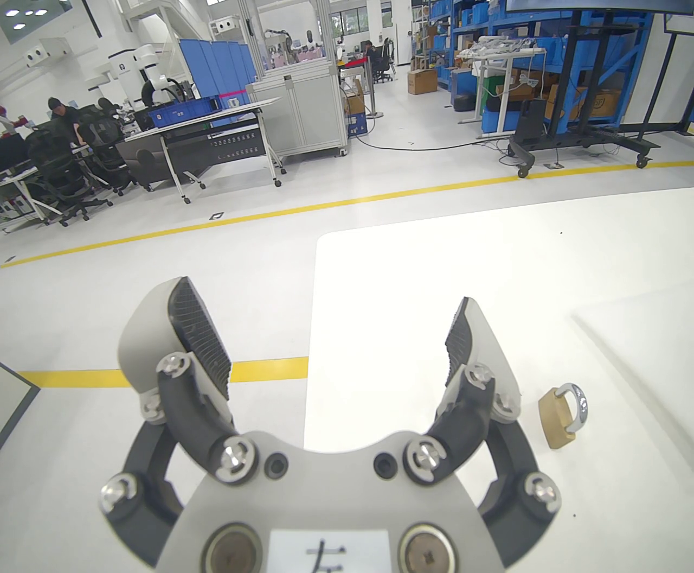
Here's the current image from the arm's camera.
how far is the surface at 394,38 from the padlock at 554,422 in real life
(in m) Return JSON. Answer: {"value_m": 8.75}
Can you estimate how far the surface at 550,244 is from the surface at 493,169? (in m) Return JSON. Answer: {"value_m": 2.24}
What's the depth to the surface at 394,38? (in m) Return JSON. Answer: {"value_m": 6.12}
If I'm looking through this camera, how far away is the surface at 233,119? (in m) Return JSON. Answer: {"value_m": 2.48}
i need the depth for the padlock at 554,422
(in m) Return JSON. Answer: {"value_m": 0.22}
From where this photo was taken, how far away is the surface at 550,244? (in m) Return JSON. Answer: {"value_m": 0.40}
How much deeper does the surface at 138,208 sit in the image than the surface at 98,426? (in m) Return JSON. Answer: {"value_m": 1.86}
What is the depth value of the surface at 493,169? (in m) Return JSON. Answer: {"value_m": 2.16}
